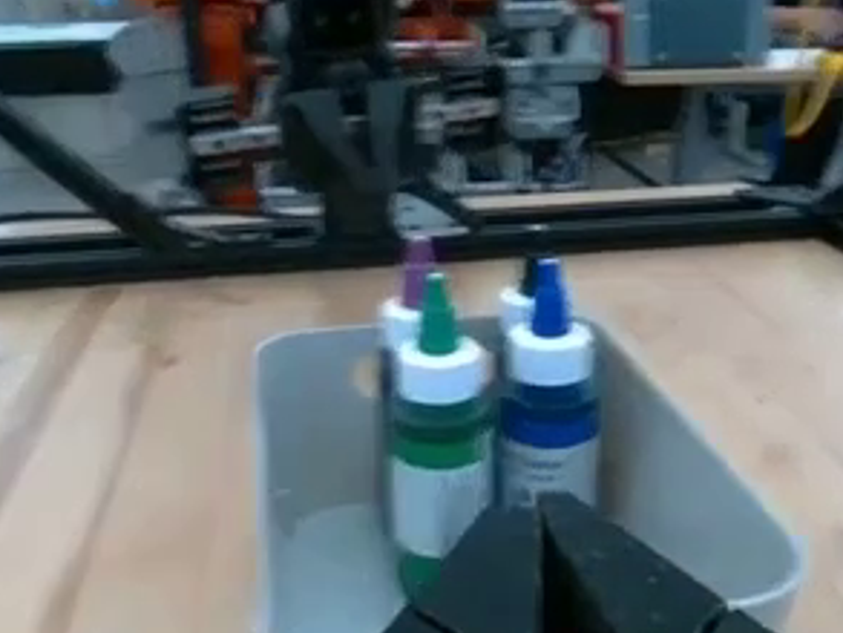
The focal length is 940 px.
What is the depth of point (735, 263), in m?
0.681
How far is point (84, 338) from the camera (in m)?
0.581
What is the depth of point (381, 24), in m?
0.501
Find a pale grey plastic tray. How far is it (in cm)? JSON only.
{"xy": [680, 502], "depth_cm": 29.7}
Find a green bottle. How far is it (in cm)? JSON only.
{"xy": [444, 363], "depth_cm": 30.3}
